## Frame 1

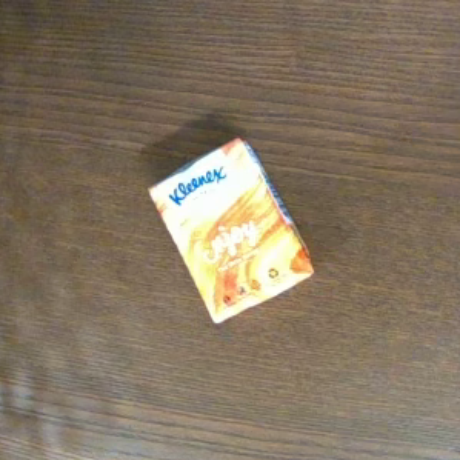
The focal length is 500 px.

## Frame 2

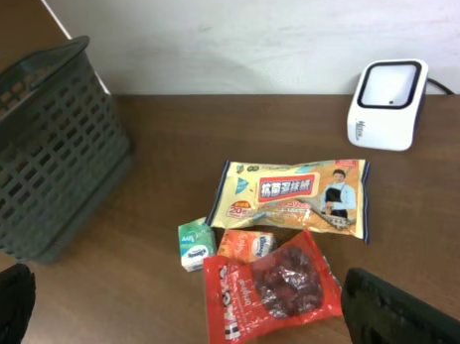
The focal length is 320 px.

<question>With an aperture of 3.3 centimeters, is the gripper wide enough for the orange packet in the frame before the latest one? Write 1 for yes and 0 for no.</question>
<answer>0</answer>
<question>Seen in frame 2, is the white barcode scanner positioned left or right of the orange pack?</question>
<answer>right</answer>
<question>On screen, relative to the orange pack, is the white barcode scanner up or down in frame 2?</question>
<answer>up</answer>
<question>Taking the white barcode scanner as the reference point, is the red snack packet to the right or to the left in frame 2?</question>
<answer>left</answer>
